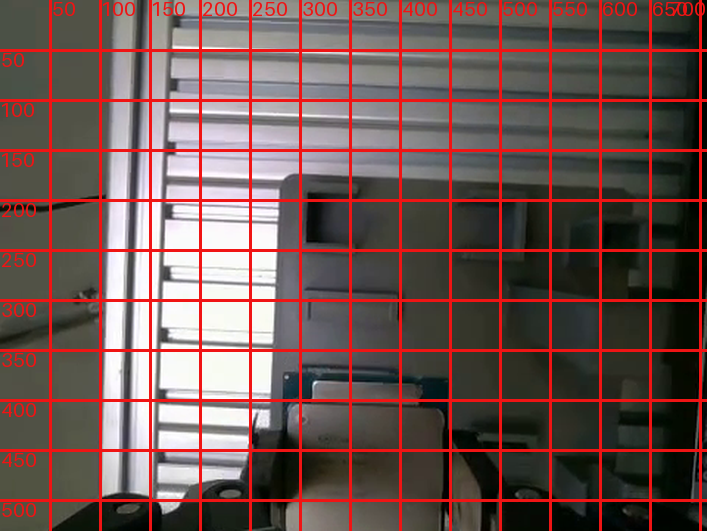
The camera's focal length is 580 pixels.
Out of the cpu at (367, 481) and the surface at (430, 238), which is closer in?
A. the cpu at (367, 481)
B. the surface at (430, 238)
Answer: A. the cpu at (367, 481)
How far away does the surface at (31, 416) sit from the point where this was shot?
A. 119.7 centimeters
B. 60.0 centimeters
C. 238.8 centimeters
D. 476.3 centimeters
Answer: A. 119.7 centimeters
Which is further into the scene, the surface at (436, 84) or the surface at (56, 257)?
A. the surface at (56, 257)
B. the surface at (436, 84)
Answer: A. the surface at (56, 257)
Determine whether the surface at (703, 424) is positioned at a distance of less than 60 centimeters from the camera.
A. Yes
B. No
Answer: A. Yes
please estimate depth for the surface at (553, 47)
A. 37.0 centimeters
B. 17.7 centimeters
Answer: A. 37.0 centimeters
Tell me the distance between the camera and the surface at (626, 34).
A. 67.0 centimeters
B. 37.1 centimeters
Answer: B. 37.1 centimeters
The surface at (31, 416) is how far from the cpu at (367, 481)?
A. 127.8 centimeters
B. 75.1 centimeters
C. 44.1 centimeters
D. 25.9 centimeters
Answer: A. 127.8 centimeters
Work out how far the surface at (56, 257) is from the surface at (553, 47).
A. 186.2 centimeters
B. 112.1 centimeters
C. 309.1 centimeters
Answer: B. 112.1 centimeters
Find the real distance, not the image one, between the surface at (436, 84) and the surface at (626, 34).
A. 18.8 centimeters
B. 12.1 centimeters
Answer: B. 12.1 centimeters
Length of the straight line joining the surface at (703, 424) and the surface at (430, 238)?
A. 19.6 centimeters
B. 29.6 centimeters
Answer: A. 19.6 centimeters
